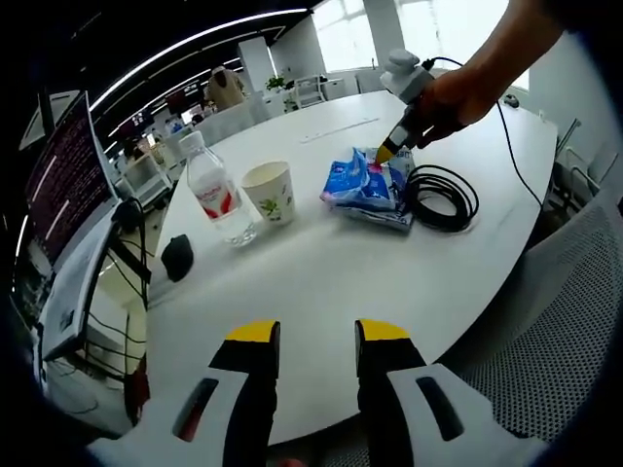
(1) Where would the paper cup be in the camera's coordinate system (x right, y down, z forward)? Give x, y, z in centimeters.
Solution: (-6.3, -6.0, 25.0)
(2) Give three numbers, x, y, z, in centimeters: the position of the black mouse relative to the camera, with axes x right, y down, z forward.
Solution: (-22.5, 4.3, 27.8)
